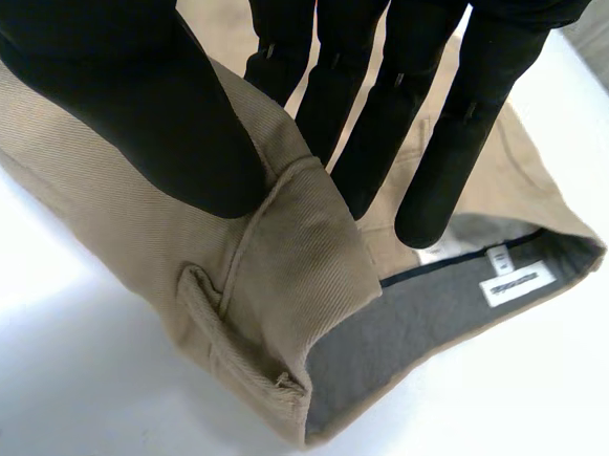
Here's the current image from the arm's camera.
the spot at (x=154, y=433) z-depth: 6 inches.
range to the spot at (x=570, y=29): 26 inches.
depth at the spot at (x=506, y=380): 10 inches.
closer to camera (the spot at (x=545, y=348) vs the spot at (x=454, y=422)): The spot at (x=454, y=422).
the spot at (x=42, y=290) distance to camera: 6 inches.
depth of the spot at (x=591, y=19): 25 inches.
